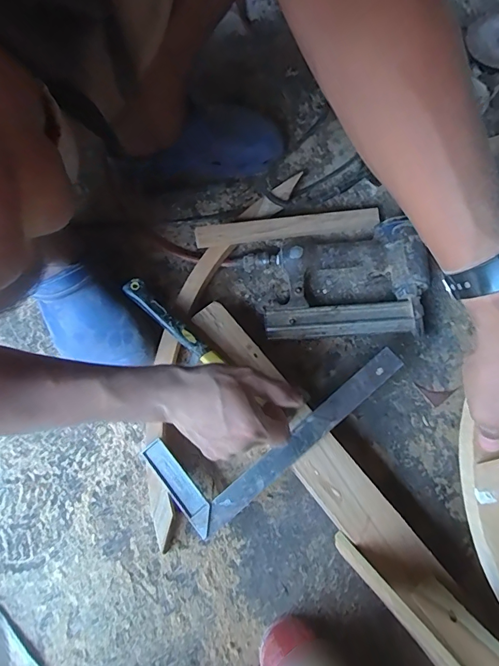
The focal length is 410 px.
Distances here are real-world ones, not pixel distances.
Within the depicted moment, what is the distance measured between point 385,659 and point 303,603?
95 mm

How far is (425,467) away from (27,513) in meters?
0.483

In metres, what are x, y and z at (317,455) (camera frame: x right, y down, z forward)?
(0.077, 0.140, 0.471)

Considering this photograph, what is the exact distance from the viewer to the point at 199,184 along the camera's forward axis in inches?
24.81

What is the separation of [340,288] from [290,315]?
0.095 metres

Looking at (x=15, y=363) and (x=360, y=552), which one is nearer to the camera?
(x=15, y=363)

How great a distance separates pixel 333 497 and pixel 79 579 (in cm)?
30.1

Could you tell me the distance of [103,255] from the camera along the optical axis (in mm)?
582

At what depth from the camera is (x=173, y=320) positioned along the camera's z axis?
51.2 centimetres

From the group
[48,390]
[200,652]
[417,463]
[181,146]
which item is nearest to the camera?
[48,390]

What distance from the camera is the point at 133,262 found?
59.0 centimetres

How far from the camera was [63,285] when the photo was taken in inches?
19.02

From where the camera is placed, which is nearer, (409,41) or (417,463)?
(409,41)

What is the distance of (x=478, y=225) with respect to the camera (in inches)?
9.90

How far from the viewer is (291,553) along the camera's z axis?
1.557ft

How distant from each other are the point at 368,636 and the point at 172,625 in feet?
0.696

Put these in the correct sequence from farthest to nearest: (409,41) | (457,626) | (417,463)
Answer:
(417,463)
(457,626)
(409,41)

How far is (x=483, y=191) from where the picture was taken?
9.80 inches

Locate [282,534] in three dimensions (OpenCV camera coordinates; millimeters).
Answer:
(39, 236, 483)

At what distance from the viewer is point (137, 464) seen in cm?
50.7

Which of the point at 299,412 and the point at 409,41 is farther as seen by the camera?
the point at 299,412

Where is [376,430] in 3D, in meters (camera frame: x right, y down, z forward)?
(0.161, 0.123, 0.521)

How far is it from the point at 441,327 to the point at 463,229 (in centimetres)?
33.7
